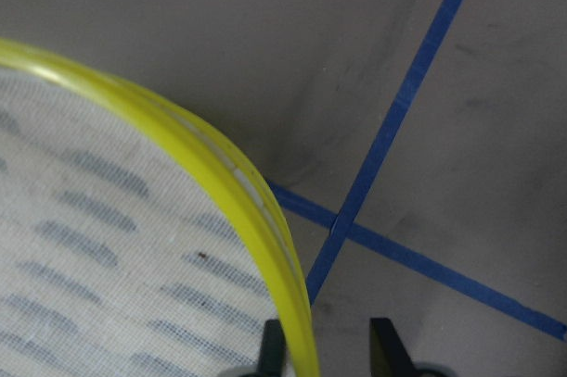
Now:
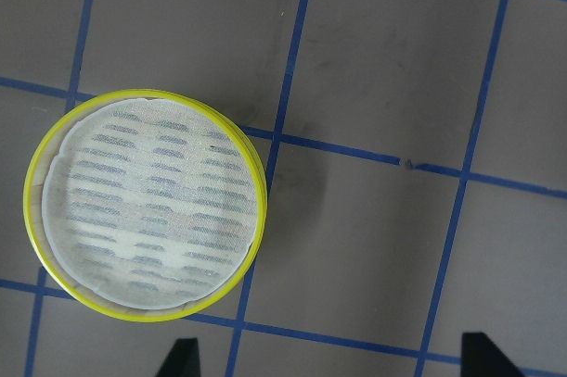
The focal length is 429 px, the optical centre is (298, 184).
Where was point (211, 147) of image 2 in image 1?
[198, 257]
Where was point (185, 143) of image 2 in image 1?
[130, 227]
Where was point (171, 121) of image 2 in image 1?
[105, 161]
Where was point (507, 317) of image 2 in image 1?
out of view
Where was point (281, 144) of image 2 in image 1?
[347, 242]
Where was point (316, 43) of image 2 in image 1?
[473, 58]
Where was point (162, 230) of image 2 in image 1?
out of view
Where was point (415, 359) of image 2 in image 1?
out of view
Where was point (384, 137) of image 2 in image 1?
[552, 279]
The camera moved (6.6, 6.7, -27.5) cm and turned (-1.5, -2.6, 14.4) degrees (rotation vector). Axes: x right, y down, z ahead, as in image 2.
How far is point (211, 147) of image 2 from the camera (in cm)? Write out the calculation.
Same point in image 1: (198, 257)
Lens distortion: small
Without the rotation = (198, 257) rotated by (1.5, 2.6, -14.4) degrees = (238, 265)
Shift in y = 265 - 147 = 118 px
Pixels from centre = 265 - 184 = 81 px
Depth = (focal length * move down - pixels from centre * move ahead) / shift = (429 * 6.7 - 81 * (-27.5)) / 118 = (2874.3 - (-2227.5)) / 118 = 5101.8 / 118 = 43.2 cm
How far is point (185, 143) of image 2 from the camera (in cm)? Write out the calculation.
Same point in image 1: (130, 227)
Lens distortion: small
Without the rotation = (130, 227) rotated by (1.5, 2.6, -14.4) degrees = (167, 252)
Shift in y = 252 - 143 = 109 px
Pixels from centre = 252 - 184 = 68 px
Depth = (focal length * move down - pixels from centre * move ahead) / shift = (429 * 6.7 - 68 * (-27.5)) / 109 = (2874.3 - (-1870)) / 109 = 4744.3 / 109 = 43.5 cm
